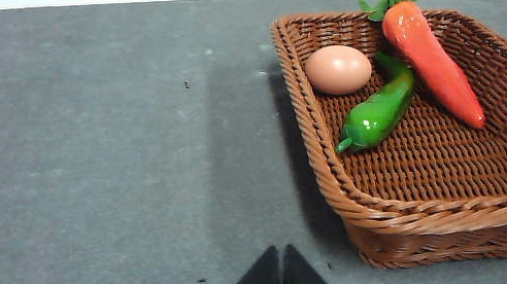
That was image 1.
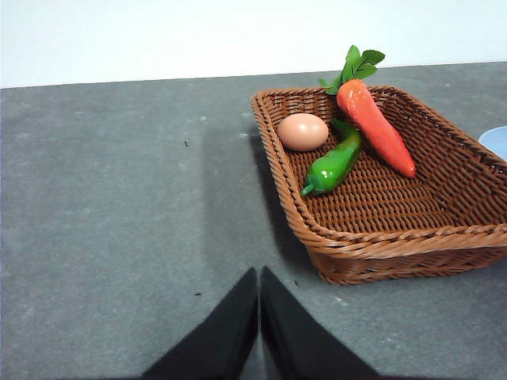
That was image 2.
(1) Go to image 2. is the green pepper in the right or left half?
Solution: right
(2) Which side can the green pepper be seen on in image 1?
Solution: right
